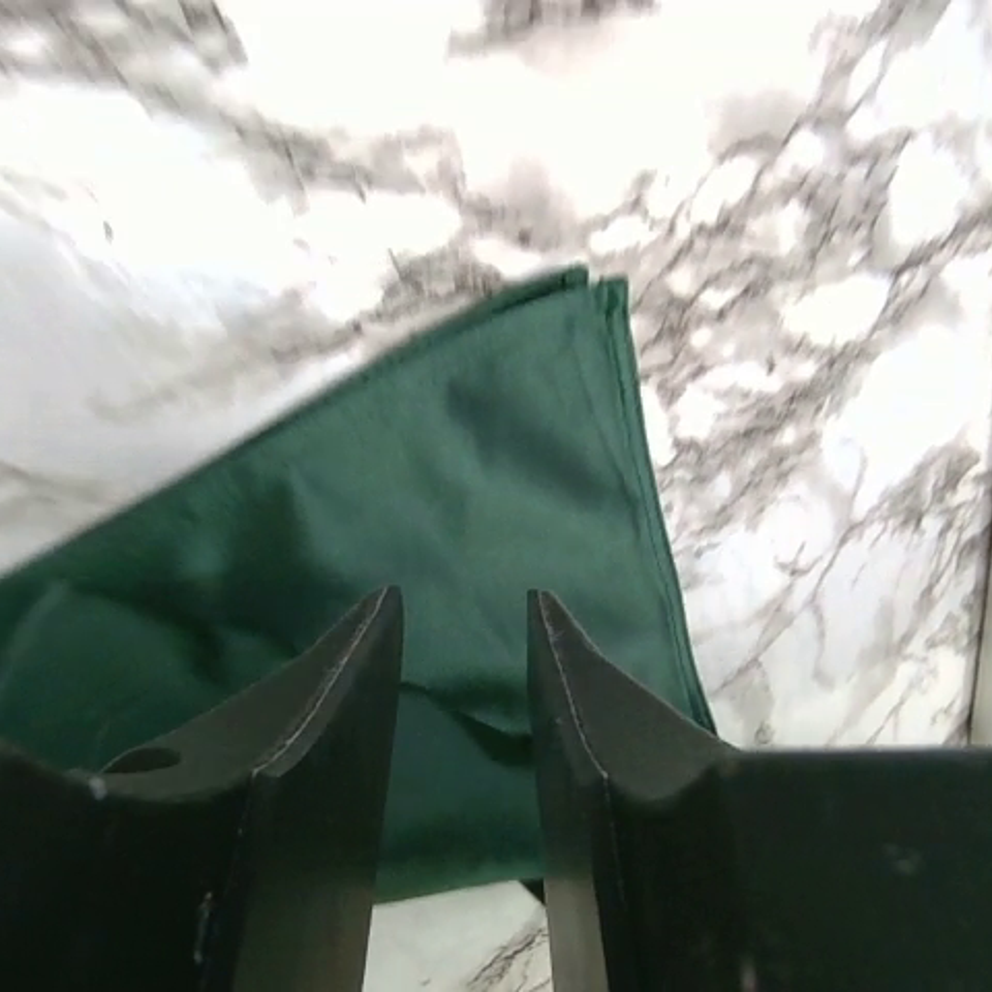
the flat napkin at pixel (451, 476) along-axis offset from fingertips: 5.4 centimetres
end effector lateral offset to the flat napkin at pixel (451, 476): left 0.5 centimetres
